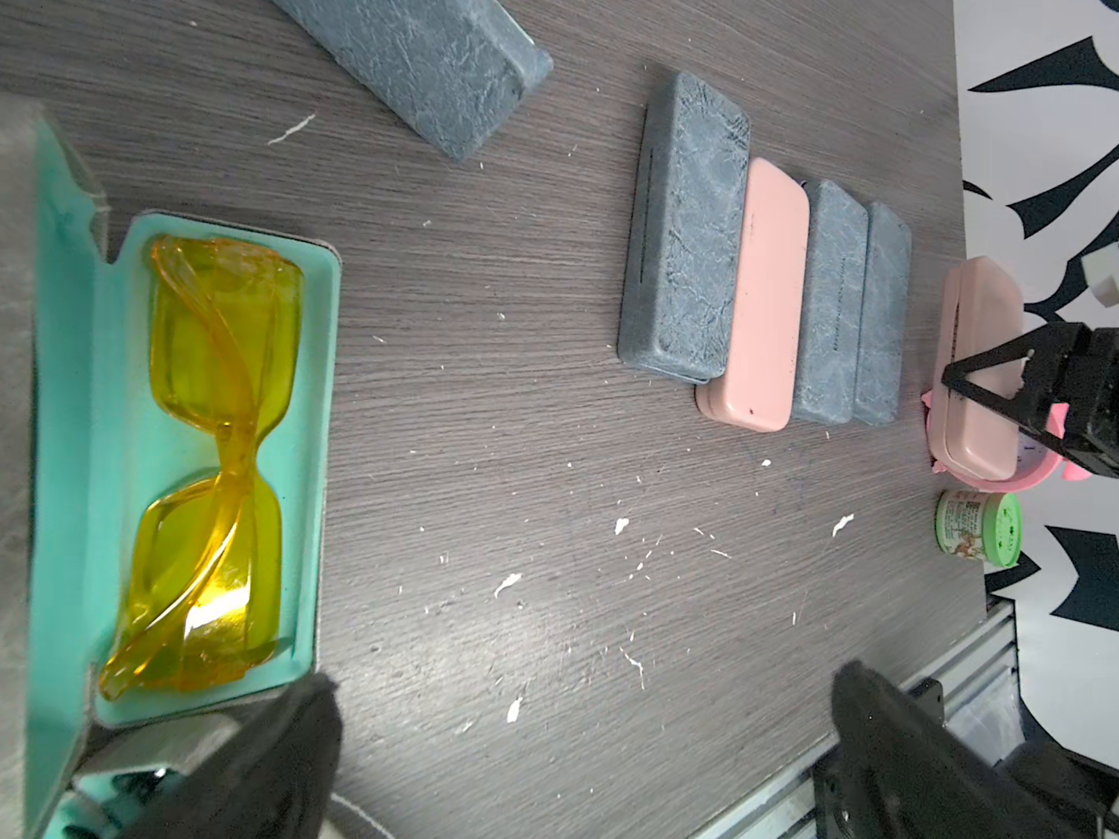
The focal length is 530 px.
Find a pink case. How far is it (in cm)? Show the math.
Position in the image: (746, 399)
Endpoints: (737, 425), (796, 183)
Size in pixels = √((796 - 737)² + (425 - 183)²) = 249 px
Real size ≈ 16.6 cm
Depth = focal length · real size / size in pixels = 530 · 16.6 / 249 = 35.3 cm
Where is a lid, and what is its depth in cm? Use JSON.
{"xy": [1001, 510], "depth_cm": 49.4}
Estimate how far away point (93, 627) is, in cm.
17.2
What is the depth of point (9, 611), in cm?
11.2
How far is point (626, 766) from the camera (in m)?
0.306
